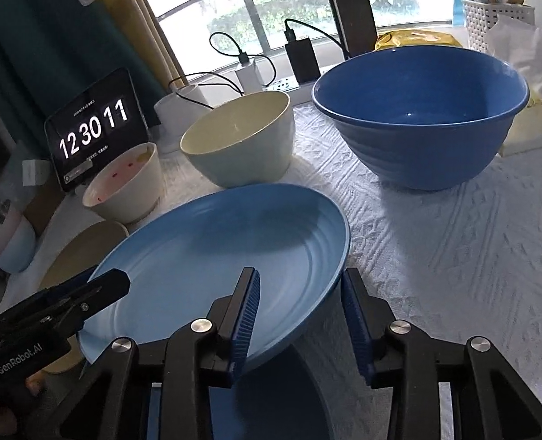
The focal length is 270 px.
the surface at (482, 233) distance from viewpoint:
5.7 inches
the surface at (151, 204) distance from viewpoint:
12.0 inches
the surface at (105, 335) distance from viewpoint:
5.9 inches
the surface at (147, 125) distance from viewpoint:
19.2 inches
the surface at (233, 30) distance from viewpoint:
62.0 inches
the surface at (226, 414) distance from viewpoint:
5.0 inches
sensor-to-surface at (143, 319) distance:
6.7 inches
